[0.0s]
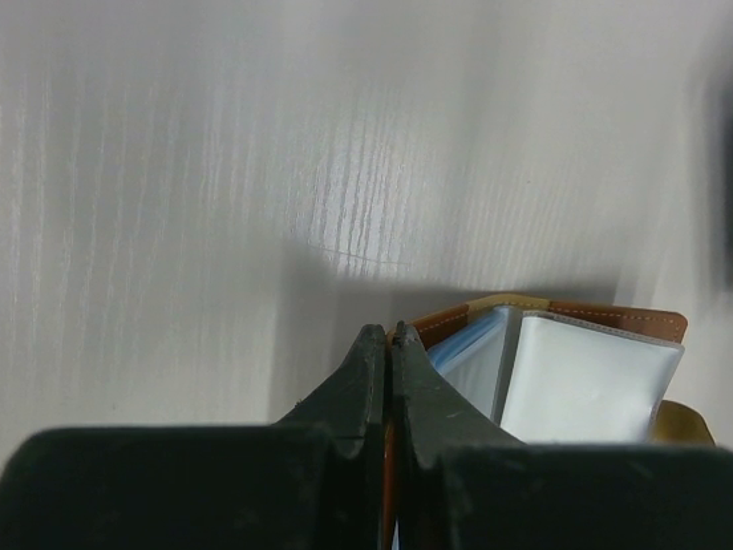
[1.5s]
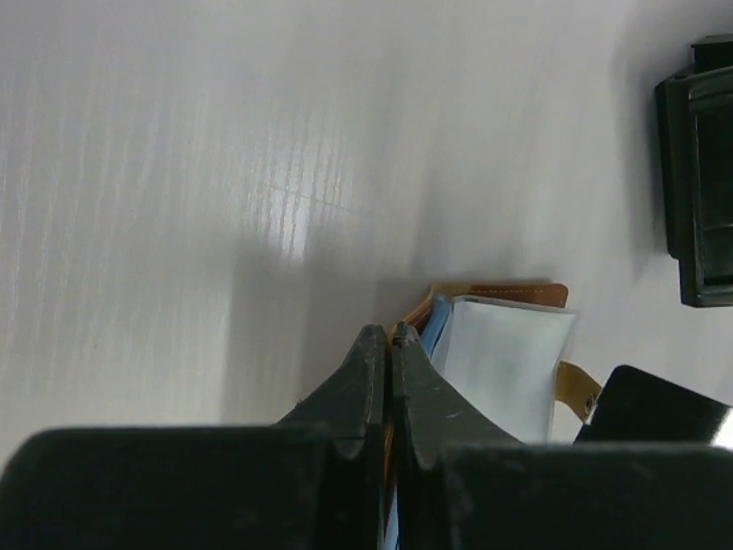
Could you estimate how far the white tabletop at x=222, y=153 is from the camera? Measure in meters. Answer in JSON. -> {"estimate_m": 0.159}
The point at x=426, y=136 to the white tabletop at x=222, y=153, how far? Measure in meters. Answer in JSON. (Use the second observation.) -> {"estimate_m": 0.076}
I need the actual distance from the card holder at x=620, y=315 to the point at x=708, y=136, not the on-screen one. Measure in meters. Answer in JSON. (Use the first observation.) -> {"estimate_m": 0.090}
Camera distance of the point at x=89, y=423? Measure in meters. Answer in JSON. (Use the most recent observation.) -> {"estimate_m": 0.162}
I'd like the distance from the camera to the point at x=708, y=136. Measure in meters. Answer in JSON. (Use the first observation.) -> {"estimate_m": 0.214}
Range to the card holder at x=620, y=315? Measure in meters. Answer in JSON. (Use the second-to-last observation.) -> {"estimate_m": 0.198}
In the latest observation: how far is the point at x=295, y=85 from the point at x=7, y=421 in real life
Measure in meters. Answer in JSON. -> {"estimate_m": 0.130}
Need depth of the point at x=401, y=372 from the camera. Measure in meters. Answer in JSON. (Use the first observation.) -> {"estimate_m": 0.104}
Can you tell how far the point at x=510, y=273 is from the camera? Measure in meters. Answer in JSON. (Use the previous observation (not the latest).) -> {"estimate_m": 0.195}
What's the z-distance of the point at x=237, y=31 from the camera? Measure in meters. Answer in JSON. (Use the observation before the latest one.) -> {"estimate_m": 0.137}
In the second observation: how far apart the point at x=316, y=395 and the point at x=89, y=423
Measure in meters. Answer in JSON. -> {"estimate_m": 0.105}
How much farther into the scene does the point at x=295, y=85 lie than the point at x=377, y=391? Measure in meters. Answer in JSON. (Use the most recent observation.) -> {"estimate_m": 0.069}
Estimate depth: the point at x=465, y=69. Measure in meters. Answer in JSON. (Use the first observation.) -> {"estimate_m": 0.164}
